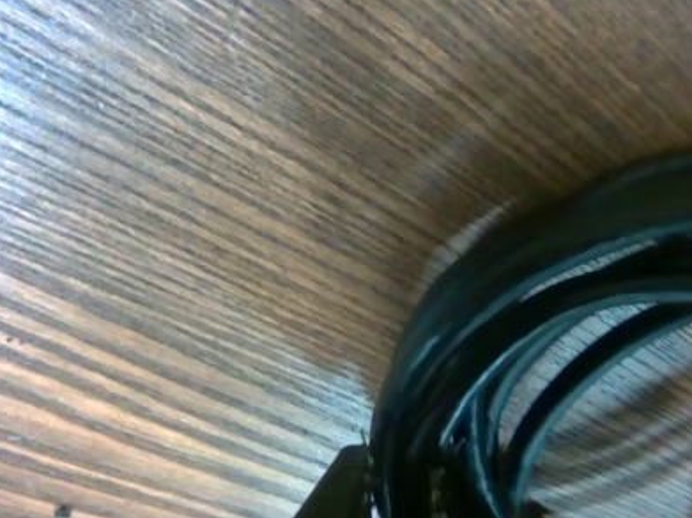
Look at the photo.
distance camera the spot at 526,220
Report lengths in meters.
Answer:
0.088 m
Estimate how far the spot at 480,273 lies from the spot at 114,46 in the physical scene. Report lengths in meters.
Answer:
0.058 m
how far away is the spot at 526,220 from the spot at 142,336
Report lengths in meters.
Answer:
0.065 m
